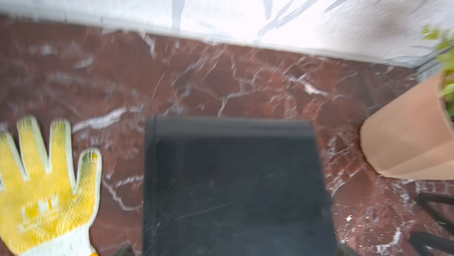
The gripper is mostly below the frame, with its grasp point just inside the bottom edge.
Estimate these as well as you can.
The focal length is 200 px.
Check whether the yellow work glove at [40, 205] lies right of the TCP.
No
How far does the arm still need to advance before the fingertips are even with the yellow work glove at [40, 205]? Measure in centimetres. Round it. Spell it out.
Sixteen centimetres
